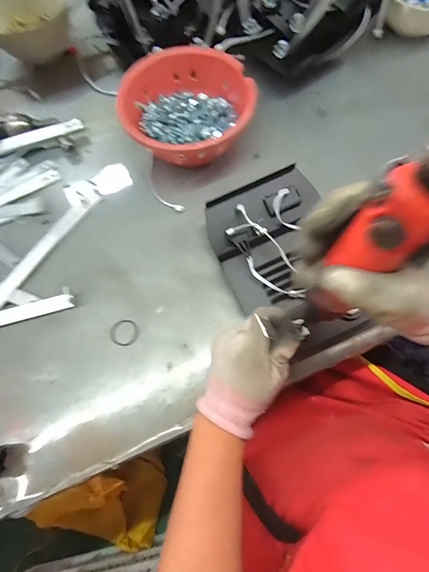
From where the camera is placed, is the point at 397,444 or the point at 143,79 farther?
the point at 143,79

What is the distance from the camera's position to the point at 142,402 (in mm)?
369

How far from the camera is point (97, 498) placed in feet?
2.560

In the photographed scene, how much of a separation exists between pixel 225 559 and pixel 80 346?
0.255m

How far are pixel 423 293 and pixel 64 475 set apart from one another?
0.372 meters

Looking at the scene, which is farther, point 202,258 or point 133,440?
point 202,258

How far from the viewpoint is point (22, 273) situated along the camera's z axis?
0.429 meters

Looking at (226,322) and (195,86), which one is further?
(195,86)

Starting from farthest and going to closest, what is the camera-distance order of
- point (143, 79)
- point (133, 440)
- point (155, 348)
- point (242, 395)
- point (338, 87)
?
point (338, 87) > point (143, 79) > point (155, 348) > point (133, 440) > point (242, 395)

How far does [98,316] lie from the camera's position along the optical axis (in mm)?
407

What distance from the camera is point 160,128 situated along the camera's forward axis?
1.542 feet

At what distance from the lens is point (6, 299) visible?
41.6 centimetres

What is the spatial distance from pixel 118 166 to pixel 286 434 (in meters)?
0.444

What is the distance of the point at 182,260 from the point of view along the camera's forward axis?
427mm

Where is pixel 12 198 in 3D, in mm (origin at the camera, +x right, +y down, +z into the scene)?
(-284, -124, 476)

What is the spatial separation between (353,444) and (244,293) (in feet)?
0.726

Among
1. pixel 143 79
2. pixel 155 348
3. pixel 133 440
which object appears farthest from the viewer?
pixel 143 79

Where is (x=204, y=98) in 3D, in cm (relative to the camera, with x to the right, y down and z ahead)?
(-1.5, -27.7, 49.9)

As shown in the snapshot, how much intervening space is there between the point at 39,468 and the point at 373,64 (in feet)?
2.327

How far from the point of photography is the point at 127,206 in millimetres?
459

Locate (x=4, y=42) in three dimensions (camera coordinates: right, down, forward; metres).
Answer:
(-0.327, -0.380, 0.527)

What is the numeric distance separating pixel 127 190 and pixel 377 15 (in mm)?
452

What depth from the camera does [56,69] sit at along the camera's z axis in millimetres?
569
